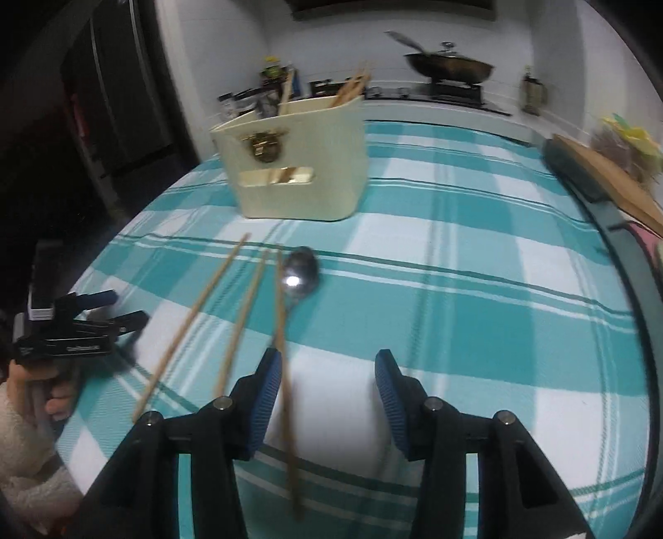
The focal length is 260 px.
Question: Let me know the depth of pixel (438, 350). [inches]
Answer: 6.3 in

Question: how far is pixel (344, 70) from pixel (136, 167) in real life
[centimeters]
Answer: 112.5 cm

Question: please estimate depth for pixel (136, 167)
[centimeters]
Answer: 91.0 cm

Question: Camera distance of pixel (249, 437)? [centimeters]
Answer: 7.1 cm

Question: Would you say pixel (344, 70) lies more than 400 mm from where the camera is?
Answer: Yep

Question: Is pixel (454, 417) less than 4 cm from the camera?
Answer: Nope

